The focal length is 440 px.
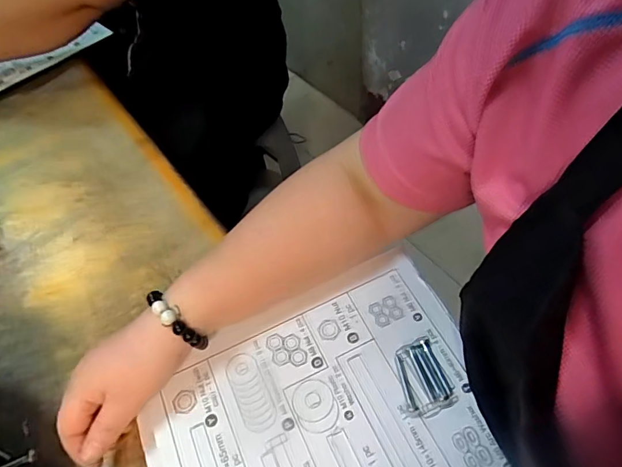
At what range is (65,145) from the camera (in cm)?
58.3

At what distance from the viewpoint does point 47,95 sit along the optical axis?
2.168 ft

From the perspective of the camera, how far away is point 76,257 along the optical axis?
467 millimetres

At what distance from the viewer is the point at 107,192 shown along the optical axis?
0.518 m

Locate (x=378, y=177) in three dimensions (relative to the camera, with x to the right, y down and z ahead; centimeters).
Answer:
(4.8, -4.0, 31.4)

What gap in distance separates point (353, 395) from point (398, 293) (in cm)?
9.2

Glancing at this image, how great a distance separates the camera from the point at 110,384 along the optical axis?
296 millimetres

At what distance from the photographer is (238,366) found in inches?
13.63

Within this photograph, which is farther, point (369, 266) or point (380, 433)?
point (369, 266)

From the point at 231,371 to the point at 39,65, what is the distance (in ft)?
2.013

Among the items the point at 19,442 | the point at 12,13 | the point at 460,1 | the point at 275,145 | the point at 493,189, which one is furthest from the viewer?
the point at 460,1

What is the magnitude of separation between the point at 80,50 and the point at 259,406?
0.642 metres

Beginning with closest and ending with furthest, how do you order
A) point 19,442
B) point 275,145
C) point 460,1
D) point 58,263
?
1. point 19,442
2. point 58,263
3. point 275,145
4. point 460,1

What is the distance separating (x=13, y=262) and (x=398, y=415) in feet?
1.369

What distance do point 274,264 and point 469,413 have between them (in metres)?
0.175

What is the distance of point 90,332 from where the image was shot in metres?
0.411

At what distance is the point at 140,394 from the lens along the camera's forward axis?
303 millimetres

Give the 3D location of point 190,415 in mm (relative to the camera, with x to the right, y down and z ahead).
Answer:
(-89, 135, 328)

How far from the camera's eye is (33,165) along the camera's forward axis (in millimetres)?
566

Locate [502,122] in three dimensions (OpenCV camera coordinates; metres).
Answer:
(0.098, -0.057, 0.227)

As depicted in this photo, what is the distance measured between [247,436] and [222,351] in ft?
0.219

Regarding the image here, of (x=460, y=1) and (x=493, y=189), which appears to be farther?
(x=460, y=1)

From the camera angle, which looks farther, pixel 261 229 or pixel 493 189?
pixel 261 229
